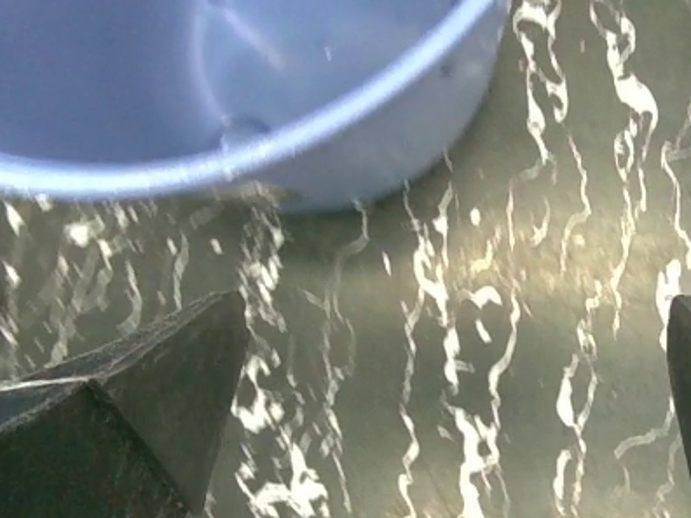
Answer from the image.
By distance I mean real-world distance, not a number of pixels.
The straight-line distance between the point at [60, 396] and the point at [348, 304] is 0.361 m.
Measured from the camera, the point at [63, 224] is 0.493 m away.
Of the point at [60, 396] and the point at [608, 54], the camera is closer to the point at [60, 396].
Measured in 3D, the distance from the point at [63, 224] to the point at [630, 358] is 0.350 m.
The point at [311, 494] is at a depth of 0.460 m.
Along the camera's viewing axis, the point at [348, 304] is 0.460 m out.
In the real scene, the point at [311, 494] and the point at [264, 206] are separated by 0.172 m, point to point.
